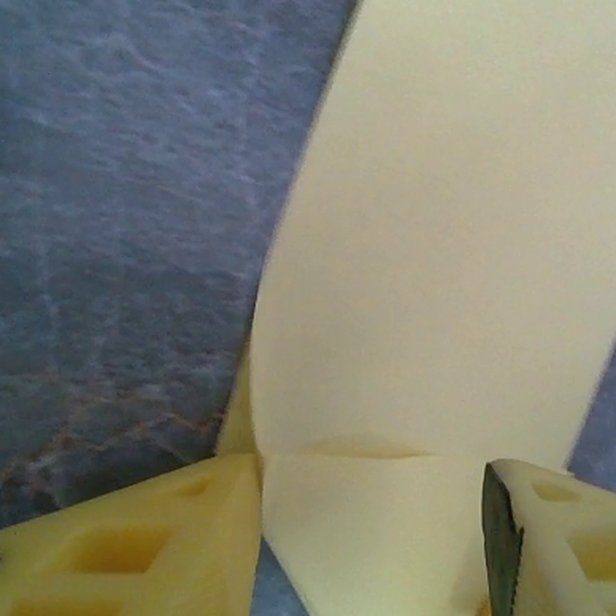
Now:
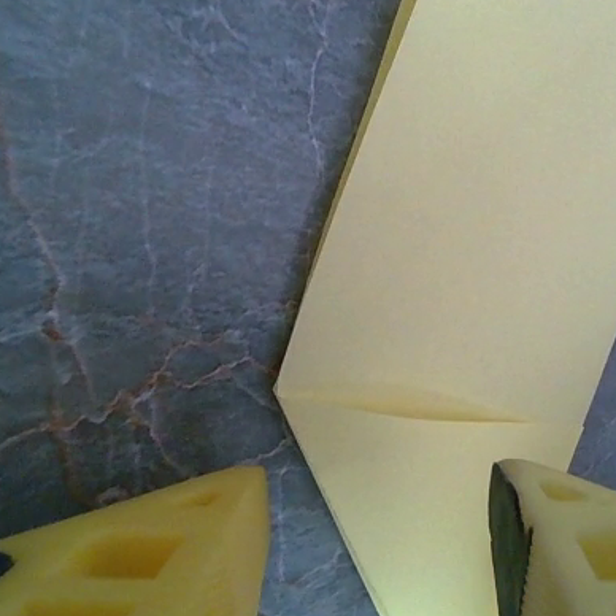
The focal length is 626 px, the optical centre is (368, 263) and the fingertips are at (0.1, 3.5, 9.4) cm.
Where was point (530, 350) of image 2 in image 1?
[505, 395]
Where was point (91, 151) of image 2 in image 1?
out of view
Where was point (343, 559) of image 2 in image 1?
out of view
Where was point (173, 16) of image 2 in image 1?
[71, 45]
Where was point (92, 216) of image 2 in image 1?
out of view
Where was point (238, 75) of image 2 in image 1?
[151, 108]
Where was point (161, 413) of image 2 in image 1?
[66, 479]
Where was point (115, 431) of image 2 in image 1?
[10, 500]
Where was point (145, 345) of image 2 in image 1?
[45, 405]
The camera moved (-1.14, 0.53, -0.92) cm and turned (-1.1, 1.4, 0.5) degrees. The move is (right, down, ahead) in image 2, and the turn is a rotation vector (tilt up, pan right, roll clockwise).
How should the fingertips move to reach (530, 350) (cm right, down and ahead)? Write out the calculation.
Match in image 1: (505, 395)
Lens distortion: small
Corrected for the turn = (505, 395) rotated by (1.1, -1.4, -0.5) degrees = (490, 381)
Shift in x = 490 − 530 = -40 px
Pixels from centre = 490 − 368 = 122 px
Depth = (focal length × move right − pixels from centre × move ahead) ÷ shift = (626 × (-1.14) − 122 × (-0.92)) ÷ (-40) = (-713.64 − (-112.24)) ÷ (-40) = -601.4 ÷ (-40) = 15.0 cm
Right of the camera = (x − centre x) × depth ÷ focal length = (530 − 368) × 15.0 ÷ 626 = 3.9 cm
Down from the camera = (y − centre y) × depth ÷ focal length = (350 − 263) × 15.0 ÷ 626 = 2.1 cm
Offset = (right, down, depth) − fingertips = (3.9, 2.1, 15.0) − (0.1, 3.5, 9.4) = (3.8, -1.4, 5.6) cm
If I closed now, would that point be between the fingertips? no
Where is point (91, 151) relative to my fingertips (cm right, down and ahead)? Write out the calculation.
Match in image 1: out of view, so can't triangulate
Depth ≈ 7.7 cm
Right of the camera = (x − centre x) × depth ÷ focal length = (91 − 368) × 7.7 ÷ 626 = -3.4 cm
Down from the camera = (y − centre y) × depth ÷ focal length = (151 − 263) × 7.7 ÷ 626 = -1.4 cm
Offset = (right, down, depth) − fingertips = (-3.4, -1.4, 7.7) − (0.1, 3.5, 9.4) = (-3.5, -4.9, -1.7) cm
If I closed now, would that point be between the fingertips? no
